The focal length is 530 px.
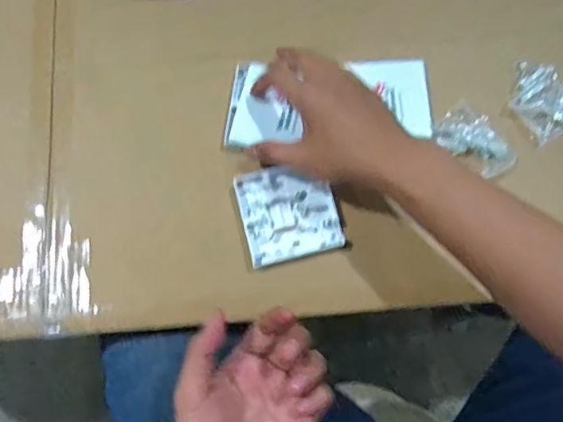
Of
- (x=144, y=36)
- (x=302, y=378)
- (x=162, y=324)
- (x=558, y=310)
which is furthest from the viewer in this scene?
(x=144, y=36)

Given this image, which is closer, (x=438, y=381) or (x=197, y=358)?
(x=197, y=358)

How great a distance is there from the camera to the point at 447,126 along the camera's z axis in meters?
0.516

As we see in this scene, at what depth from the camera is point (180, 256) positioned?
0.503 meters

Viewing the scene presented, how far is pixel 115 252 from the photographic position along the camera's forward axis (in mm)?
503

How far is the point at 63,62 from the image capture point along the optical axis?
544mm

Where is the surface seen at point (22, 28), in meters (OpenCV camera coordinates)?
(-0.277, -0.196, 0.563)

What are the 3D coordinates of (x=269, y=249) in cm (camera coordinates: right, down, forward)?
(-1.1, 3.5, 48.6)

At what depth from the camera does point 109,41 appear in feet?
1.796

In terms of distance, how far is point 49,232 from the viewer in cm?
51.0

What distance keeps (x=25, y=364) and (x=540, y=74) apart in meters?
1.137

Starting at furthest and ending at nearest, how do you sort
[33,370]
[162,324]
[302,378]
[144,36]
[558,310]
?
[33,370], [144,36], [162,324], [302,378], [558,310]

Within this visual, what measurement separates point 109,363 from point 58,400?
75.0 cm

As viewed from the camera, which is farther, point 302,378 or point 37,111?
point 37,111

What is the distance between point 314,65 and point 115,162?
21.5 centimetres

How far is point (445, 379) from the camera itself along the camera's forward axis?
1.174m

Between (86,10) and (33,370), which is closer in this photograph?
(86,10)

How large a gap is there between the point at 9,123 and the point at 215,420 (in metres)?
0.372

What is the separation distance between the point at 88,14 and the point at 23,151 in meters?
0.161

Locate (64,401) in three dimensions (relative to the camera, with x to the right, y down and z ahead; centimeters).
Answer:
(-47.5, 41.7, 115.3)

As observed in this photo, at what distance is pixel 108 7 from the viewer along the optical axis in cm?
55.9

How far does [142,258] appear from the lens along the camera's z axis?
0.504 meters

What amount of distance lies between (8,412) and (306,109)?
3.551 feet
